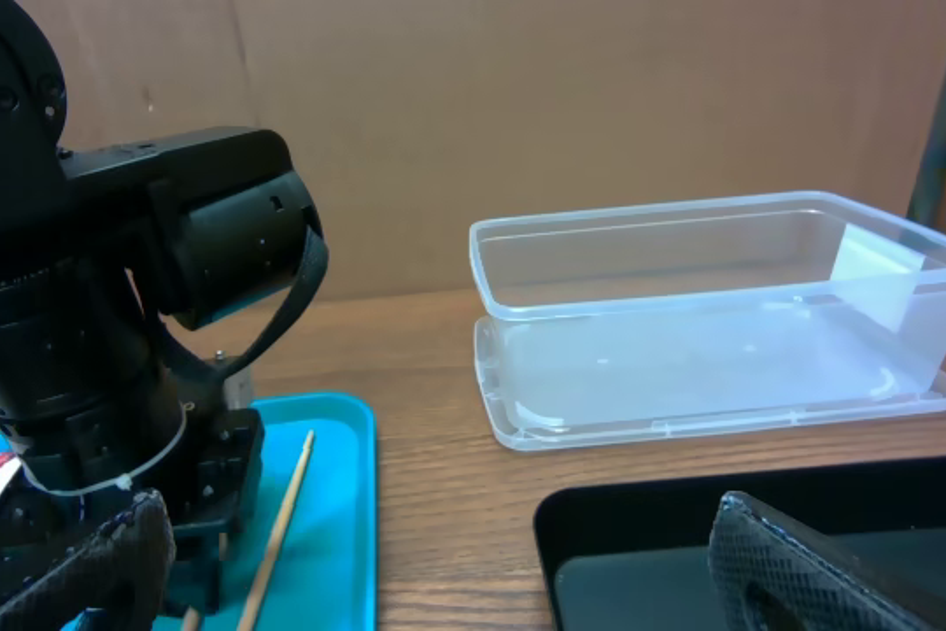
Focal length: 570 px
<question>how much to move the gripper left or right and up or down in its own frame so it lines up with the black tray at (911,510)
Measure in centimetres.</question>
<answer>24.8 centimetres to the right, 14.6 centimetres down.</answer>
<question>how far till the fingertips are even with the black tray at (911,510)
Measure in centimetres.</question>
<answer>Roughly 15.6 centimetres.</answer>
